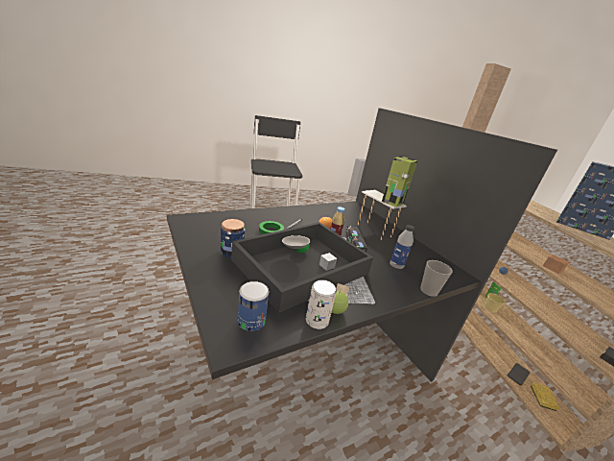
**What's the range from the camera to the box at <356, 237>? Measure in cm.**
125.0

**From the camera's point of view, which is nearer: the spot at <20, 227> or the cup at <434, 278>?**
cup at <434, 278>

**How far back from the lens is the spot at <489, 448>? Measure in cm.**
118.9

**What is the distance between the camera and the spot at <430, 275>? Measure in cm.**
99.1

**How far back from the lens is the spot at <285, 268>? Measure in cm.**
103.0

